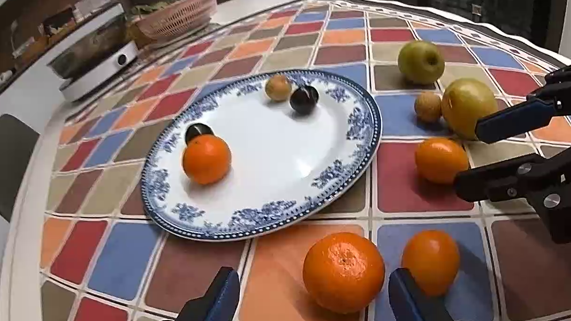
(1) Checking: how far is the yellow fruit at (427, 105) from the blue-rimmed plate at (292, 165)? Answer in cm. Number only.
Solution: 12.2
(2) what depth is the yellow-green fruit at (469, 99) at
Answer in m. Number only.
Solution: 0.181
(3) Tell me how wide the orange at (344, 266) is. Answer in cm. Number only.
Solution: 3.9
